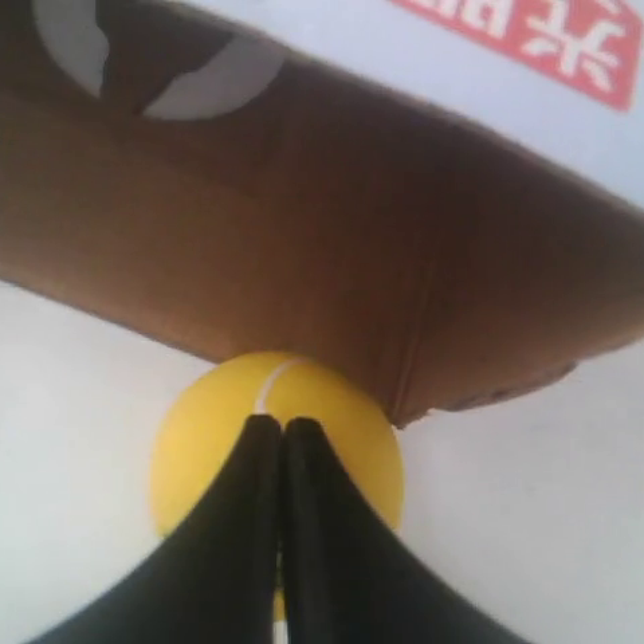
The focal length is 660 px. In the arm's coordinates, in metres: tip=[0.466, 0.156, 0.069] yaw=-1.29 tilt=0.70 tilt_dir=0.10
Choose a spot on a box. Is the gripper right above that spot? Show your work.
Box: pixel (362, 220)
Going straight down, the gripper lands at: (240, 486)
Error right in the picture ≈ 0.035 m
Error up in the picture ≈ 0.081 m
Picture right, in the arm's axes = (cos(yaw), sin(yaw)) = (cos(-1.29), sin(-1.29)) = (0.277, -0.961)
Picture up, in the arm's axes = (-sin(yaw), cos(yaw)) = (0.961, 0.277)
Move = error right × picture right + error up × picture up = 0.035 × (0.277, -0.961) + 0.081 × (0.961, 0.277) = (0.088, -0.011) m
New position = tip + move = (0.466, 0.156) + (0.088, -0.011) = (0.554, 0.145) m
Length of the move = √(0.088² + (-0.011)²) = 0.089 m
Lined up (within 0.02 m)? 0.089 ≥ 0.02, so no
